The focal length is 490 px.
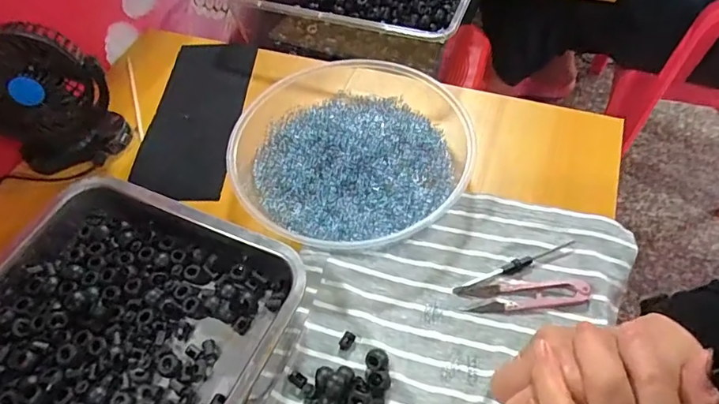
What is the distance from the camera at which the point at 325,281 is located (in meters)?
0.414

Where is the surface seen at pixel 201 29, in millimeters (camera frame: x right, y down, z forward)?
(-248, -272, 763)

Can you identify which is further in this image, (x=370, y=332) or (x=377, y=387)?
(x=370, y=332)

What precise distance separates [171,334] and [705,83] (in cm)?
90.5

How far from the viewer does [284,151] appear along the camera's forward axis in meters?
0.487

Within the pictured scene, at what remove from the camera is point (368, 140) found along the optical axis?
1.555 feet

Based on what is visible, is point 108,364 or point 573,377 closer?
point 573,377

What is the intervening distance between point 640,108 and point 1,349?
979mm

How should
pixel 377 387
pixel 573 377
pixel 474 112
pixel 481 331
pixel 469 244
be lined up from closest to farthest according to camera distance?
pixel 573 377 → pixel 377 387 → pixel 481 331 → pixel 469 244 → pixel 474 112

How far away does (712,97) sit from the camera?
84.1cm

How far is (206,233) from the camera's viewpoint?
1.369 feet

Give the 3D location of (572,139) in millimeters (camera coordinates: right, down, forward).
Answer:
(236, -70, 537)

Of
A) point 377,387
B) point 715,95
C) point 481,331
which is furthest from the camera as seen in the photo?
point 715,95

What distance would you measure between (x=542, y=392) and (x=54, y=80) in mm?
503

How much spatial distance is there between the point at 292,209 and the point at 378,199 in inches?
3.14

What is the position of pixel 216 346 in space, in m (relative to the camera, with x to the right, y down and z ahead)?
(-0.114, 0.116, 0.388)

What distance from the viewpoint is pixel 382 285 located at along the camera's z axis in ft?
1.355

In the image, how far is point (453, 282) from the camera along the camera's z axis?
0.415 metres

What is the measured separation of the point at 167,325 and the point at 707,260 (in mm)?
1048

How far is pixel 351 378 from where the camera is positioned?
1.170 ft

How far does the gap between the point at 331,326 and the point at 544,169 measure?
32.1 cm

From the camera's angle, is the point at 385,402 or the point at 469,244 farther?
the point at 469,244

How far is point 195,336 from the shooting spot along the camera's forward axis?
0.393 meters
